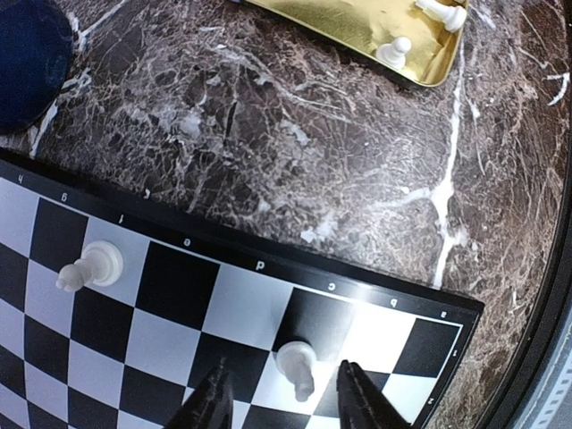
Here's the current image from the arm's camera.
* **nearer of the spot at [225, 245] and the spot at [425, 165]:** spot at [225, 245]
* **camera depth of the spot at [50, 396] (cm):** 11.9
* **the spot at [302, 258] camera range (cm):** 12.7
